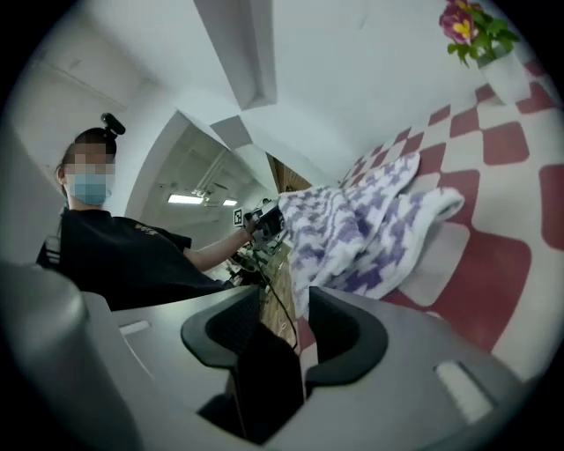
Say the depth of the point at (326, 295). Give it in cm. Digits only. 8.7
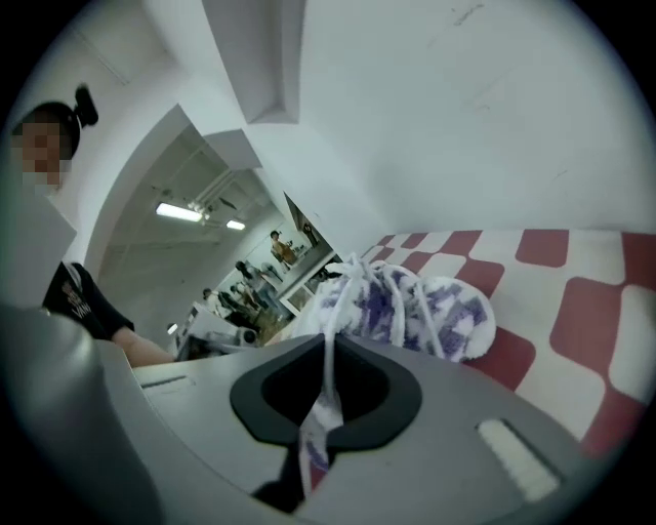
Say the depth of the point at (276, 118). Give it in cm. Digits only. 50.8
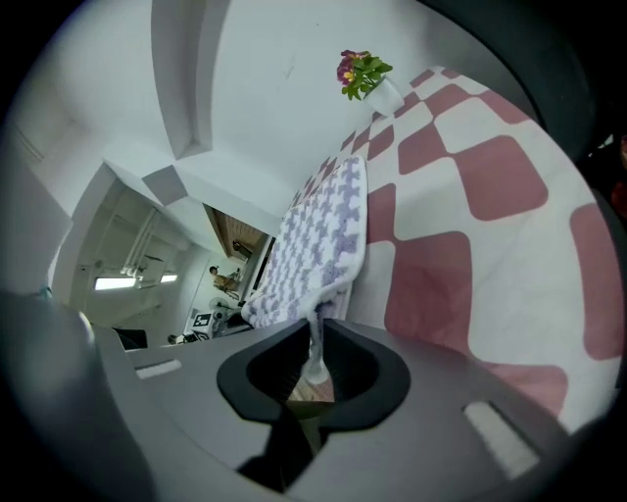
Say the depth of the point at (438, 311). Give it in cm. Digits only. 8.1
